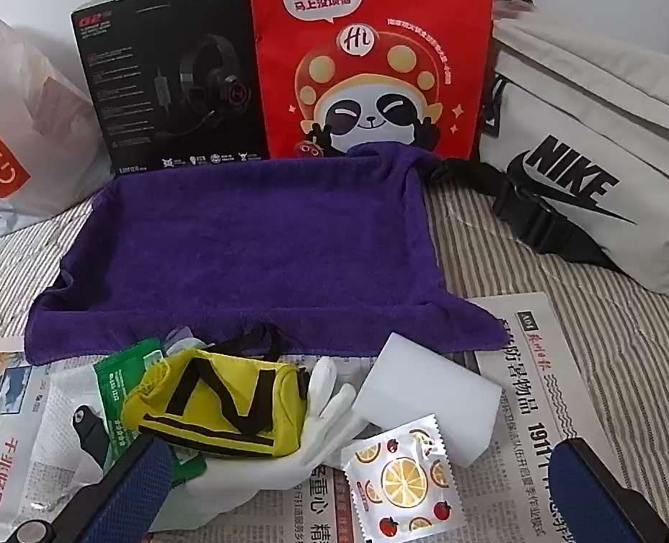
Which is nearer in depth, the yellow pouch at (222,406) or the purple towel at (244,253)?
The yellow pouch.
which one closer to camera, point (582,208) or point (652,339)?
Point (652,339).
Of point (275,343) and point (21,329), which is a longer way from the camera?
Point (21,329).
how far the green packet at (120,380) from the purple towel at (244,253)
Roughly 16.5 centimetres.
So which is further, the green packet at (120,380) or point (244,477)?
The green packet at (120,380).
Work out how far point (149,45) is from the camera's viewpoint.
Roughly 40.5 centimetres.
